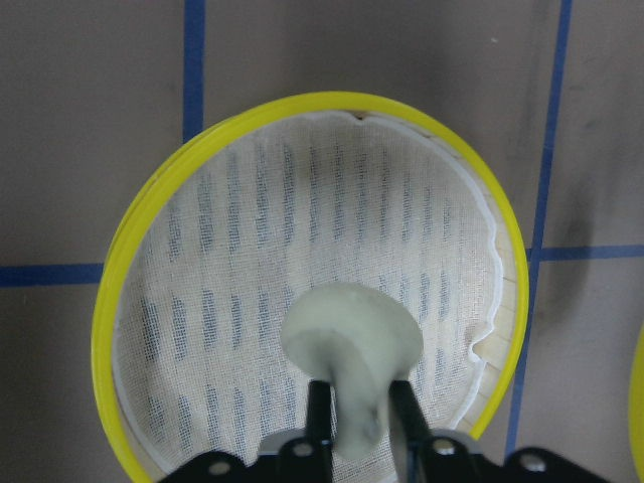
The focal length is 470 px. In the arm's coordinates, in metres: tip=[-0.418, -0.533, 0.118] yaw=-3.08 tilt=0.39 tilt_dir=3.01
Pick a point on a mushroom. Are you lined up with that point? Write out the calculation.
Mushroom: at (353, 347)
Going straight down, the gripper lands at: (360, 410)
Gap right in the image ≈ -0.002 m
Gap up in the image ≈ 0.022 m
Image right, in the arm's axes = (cos(yaw), sin(yaw)) = (cos(-3.08), sin(-3.08)) = (-0.998, -0.062)
Image up, in the arm's axes = (-sin(yaw), cos(yaw)) = (0.062, -0.998)
Move = gap right × image right + gap up × image up = -0.002 × (-0.998, -0.062) + 0.022 × (0.062, -0.998) = (0.003, -0.022) m
Target = tip + move = (-0.418, -0.533) + (0.003, -0.022) = (-0.415, -0.555) m
Distance to move = √(0.003² + (-0.022)²) = 0.022 m
Lined up (within 0.02 m)? 0.022 ≥ 0.02, so no
